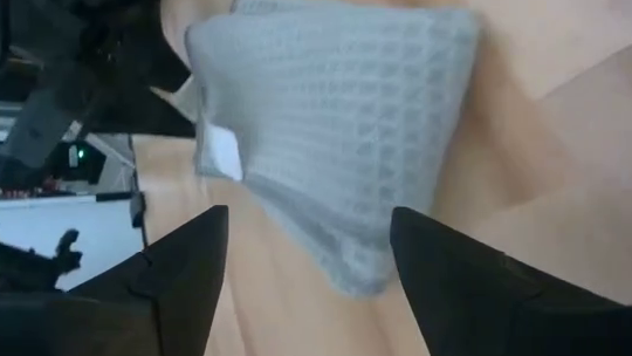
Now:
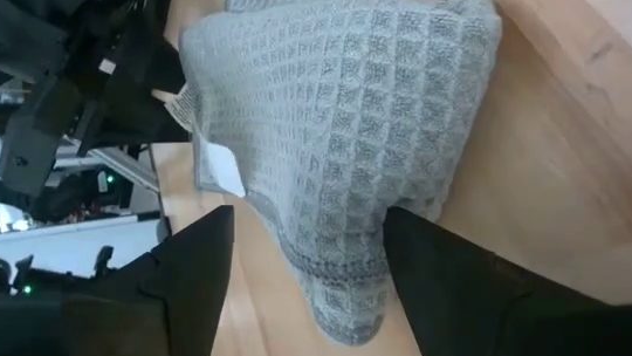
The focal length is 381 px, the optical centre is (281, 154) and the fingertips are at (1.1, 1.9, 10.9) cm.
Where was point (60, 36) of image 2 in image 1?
[80, 27]
